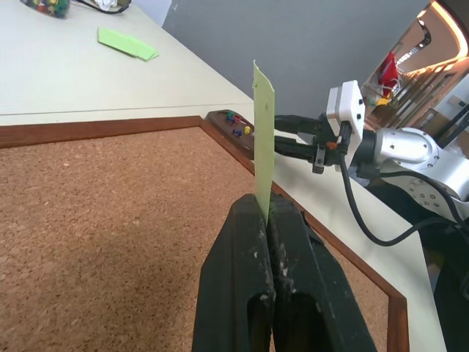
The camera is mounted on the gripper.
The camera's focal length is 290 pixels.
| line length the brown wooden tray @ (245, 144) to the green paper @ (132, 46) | 26.9 centimetres |
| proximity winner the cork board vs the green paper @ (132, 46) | The cork board |
